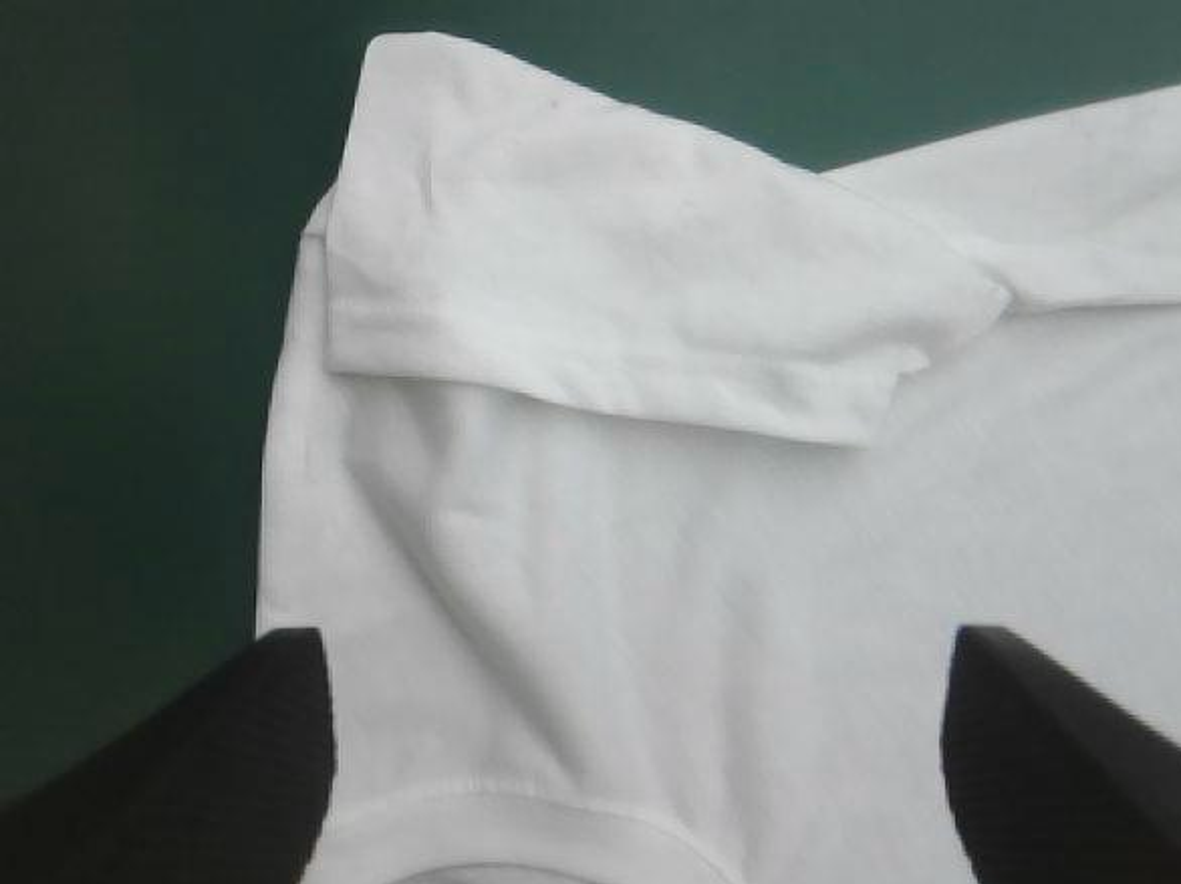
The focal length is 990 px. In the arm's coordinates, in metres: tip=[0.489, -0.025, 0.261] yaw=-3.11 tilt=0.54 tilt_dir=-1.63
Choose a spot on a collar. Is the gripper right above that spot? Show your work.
Collar: at (547, 846)
Spot straight below the gripper: (613, 641)
Offset right in the picture ~ -0.020 m
Offset up in the picture ~ -0.056 m
Picture right, in the arm's axes = (cos(yaw), sin(yaw)) = (cos(-3.11), sin(-3.11)) = (-1.000, -0.032)
Picture up, in the arm's axes = (-sin(yaw), cos(yaw)) = (0.032, -1.000)
Move = offset right * picture right + offset up * picture up = -0.020 * (-1.000, -0.032) + (-0.056) * (0.032, -1.000) = (0.018, 0.057) m
Target = tip + move = (0.489, -0.025) + (0.018, 0.057) = (0.507, 0.032) m
Distance to move = sqrt(0.018**2 + 0.057**2) = 0.060 m
Lined up (within 0.02 m)? 0.060 >= 0.02, so no
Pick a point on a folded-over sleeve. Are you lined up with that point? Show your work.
Folded-over sleeve: at (623, 301)
Spot straight below the gripper: (613, 641)
Offset right in the picture ~ 0.005 m
Offset up in the picture ~ 0.106 m
Picture right, in the arm's axes = (cos(yaw), sin(yaw)) = (cos(-3.11), sin(-3.11)) = (-1.000, -0.032)
Picture up, in the arm's axes = (-sin(yaw), cos(yaw)) = (0.032, -1.000)
Move = offset right * picture right + offset up * picture up = 0.005 * (-1.000, -0.032) + 0.106 * (0.032, -1.000) = (-0.002, -0.106) m
Target = tip + move = (0.489, -0.025) + (-0.002, -0.106) = (0.487, -0.131) m
Distance to move = sqrt((-0.002)**2 + (-0.106)**2) = 0.106 m
Lined up (within 0.02 m)? 0.106 >= 0.02, so no
